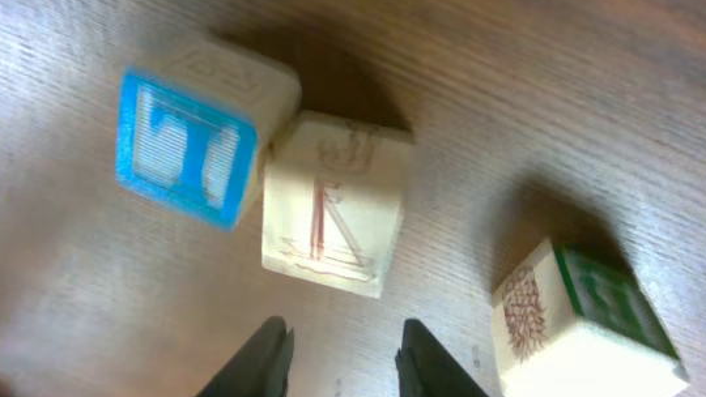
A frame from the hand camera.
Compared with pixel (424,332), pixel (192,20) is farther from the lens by 0.020m.
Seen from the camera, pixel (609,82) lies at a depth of 0.094m.
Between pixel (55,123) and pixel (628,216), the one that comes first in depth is pixel (628,216).
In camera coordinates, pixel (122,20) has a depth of 0.108m.
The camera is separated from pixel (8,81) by 0.126m.
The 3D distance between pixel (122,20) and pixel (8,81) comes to 0.050m.
